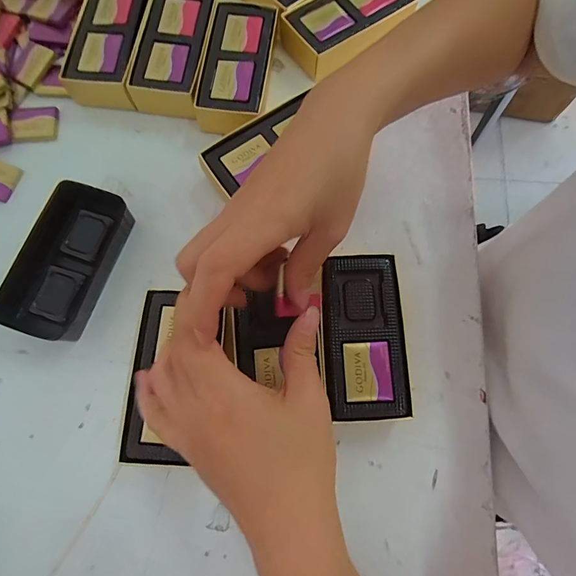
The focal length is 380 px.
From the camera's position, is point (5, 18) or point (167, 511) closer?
point (167, 511)

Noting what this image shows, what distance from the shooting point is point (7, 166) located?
318 millimetres

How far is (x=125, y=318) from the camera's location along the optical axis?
29.6cm

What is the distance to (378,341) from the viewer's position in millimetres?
261

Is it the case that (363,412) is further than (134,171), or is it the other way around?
(134,171)

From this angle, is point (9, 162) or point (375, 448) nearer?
point (375, 448)

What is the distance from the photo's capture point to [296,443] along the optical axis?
0.582ft

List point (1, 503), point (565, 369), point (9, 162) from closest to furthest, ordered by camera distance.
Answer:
point (565, 369), point (1, 503), point (9, 162)

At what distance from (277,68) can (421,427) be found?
0.34 meters

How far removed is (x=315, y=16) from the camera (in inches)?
13.10

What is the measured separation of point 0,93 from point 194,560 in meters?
0.40

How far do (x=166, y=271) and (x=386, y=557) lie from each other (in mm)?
256

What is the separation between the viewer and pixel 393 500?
0.864 feet

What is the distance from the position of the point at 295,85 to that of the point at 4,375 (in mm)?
341

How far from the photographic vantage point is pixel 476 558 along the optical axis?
0.831 ft

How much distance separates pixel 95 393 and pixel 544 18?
0.39m

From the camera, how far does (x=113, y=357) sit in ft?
0.94

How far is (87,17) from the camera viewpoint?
12.91 inches

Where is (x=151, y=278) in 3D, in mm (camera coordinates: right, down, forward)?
(-108, -8, 301)

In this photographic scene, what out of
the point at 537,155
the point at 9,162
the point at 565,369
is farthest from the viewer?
the point at 537,155

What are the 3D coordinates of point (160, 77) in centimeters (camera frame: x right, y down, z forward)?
(-10.6, -17.5, 31.4)

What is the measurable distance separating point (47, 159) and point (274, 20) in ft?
0.77

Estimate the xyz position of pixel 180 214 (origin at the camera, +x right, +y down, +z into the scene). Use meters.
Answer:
(-0.090, -0.061, 0.315)
